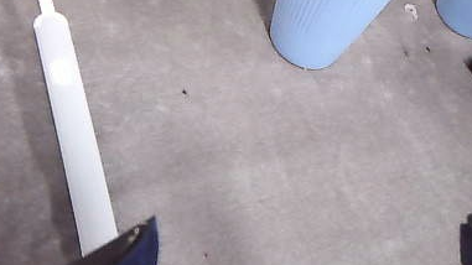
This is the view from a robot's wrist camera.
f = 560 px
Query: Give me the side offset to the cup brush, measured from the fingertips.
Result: 13.8 centimeters left
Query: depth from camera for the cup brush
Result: 31.2 centimeters
